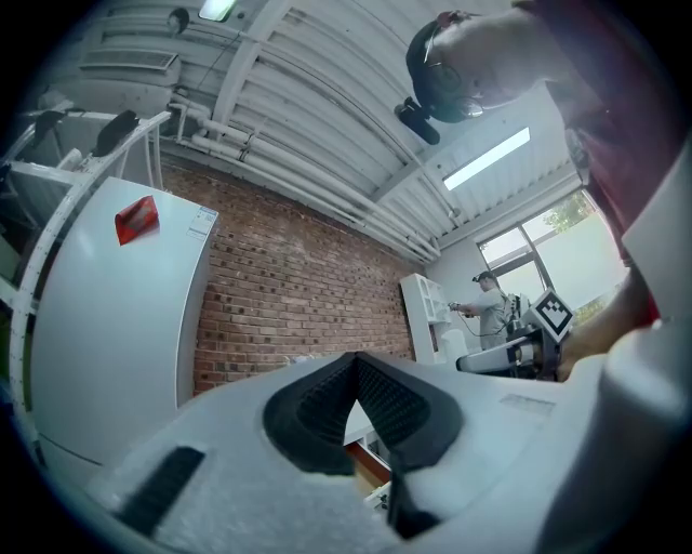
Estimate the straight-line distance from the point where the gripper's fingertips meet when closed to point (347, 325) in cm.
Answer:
138.8

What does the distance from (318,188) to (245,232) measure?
2.648ft

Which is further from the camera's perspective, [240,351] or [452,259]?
[452,259]

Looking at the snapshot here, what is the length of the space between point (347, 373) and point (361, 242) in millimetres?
2081

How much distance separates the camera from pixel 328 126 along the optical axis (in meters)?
1.250

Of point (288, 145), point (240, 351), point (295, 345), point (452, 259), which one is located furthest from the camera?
point (452, 259)

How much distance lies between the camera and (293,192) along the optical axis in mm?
1554

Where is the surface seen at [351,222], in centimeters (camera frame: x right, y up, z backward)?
(5.5, 68.9, -207.4)

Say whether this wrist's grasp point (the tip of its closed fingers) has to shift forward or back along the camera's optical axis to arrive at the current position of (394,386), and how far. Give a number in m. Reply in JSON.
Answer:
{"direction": "back", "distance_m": 0.039}

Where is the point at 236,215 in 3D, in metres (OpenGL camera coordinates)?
(-0.900, 0.478, -1.128)

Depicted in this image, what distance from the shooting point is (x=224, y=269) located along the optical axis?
94.6cm

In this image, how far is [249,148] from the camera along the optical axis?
1.063 metres

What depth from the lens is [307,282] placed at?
134.9 centimetres

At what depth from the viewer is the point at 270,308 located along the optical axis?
1.064 meters

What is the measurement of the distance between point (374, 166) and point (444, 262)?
2232 millimetres

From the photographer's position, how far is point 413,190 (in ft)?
6.694

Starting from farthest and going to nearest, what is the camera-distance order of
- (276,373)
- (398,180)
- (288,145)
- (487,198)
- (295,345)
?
(487,198), (398,180), (288,145), (295,345), (276,373)

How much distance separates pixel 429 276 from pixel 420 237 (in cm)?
103.9

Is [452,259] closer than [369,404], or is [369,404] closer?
[369,404]

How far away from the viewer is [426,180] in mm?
1876

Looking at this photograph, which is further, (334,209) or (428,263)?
(428,263)

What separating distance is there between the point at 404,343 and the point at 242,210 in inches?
87.63

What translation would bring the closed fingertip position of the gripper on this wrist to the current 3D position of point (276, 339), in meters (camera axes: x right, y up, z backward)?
(-0.488, -0.379, -0.895)

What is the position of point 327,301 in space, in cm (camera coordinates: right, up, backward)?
(-18.0, -23.0, -140.0)

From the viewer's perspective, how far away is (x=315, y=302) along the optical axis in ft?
4.336

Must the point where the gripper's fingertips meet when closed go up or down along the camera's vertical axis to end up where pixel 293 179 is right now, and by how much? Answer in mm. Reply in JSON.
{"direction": "up", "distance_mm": 944}

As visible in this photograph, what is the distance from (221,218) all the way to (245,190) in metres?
0.406
